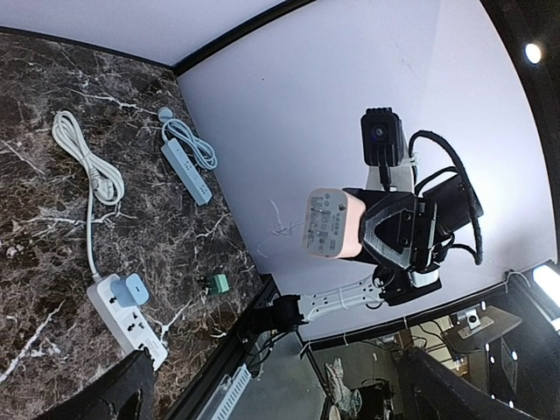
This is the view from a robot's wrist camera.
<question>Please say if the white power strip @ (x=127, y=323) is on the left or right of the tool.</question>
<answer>Left.</answer>
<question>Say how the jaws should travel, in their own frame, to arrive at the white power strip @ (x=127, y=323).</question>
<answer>21.6 cm left, 21.7 cm down, 21.9 cm forward.</answer>
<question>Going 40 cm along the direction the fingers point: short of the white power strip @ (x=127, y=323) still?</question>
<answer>No.</answer>
